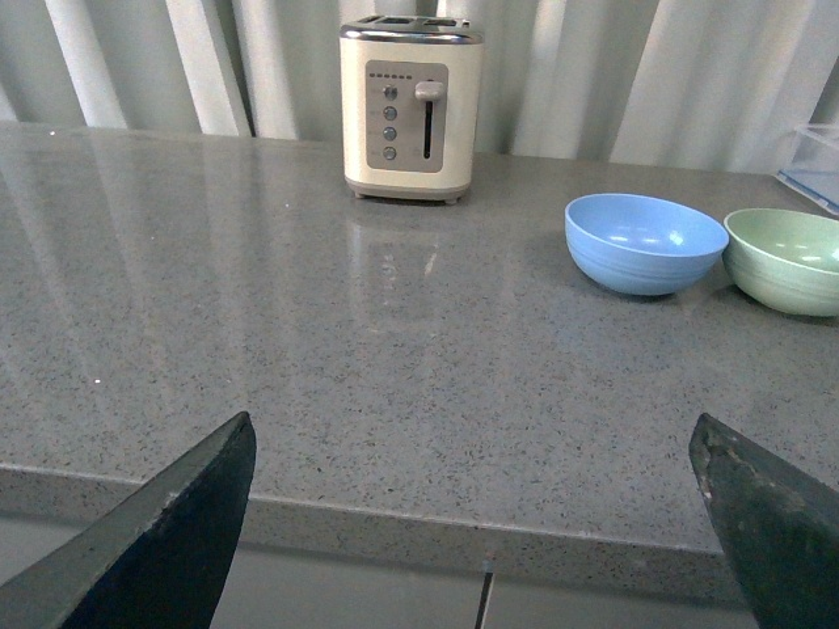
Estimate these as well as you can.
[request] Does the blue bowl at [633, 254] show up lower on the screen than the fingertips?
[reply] no
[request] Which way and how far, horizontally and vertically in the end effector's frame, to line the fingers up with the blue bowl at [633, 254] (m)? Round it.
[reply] right by 0.15 metres, then down by 0.08 metres
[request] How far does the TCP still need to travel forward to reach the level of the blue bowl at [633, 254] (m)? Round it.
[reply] roughly 0.29 metres
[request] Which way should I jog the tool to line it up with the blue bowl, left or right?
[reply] right
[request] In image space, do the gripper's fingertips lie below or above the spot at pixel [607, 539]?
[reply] above
